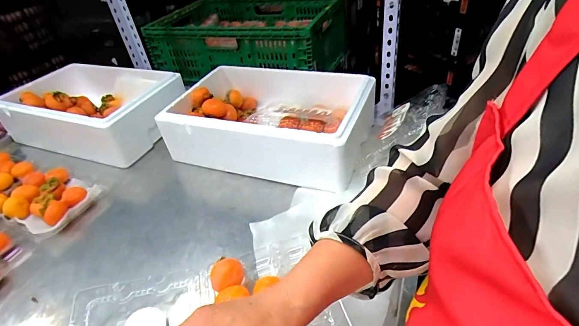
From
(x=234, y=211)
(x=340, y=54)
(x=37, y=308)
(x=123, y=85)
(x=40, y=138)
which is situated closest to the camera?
(x=37, y=308)

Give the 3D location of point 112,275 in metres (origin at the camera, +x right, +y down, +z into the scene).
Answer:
(-0.314, 0.200, 0.594)

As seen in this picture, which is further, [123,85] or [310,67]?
[310,67]

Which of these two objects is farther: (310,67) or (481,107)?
(310,67)

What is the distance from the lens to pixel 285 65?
1.05 meters

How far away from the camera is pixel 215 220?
2.213 feet

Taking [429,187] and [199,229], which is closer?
[429,187]

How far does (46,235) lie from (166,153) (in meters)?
0.31

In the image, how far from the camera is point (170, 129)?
0.76m

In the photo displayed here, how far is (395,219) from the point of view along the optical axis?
32.6 centimetres

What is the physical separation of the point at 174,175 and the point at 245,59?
1.530 ft

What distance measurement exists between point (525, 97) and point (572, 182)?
7.2 cm

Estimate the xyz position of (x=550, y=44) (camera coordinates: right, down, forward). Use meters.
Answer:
(0.160, -0.073, 0.206)

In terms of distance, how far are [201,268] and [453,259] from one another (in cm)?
45.2

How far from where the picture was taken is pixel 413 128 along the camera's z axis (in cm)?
63.2

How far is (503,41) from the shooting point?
0.26 m

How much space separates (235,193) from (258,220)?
0.11m

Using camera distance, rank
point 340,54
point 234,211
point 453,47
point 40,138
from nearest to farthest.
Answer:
point 234,211, point 40,138, point 453,47, point 340,54

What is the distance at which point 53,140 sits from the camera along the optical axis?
0.86 meters

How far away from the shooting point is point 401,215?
1.092 feet

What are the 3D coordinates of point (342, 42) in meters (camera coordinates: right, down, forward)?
(0.204, -0.462, 1.281)

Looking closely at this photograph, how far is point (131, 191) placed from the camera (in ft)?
2.51

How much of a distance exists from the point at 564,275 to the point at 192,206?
2.115ft
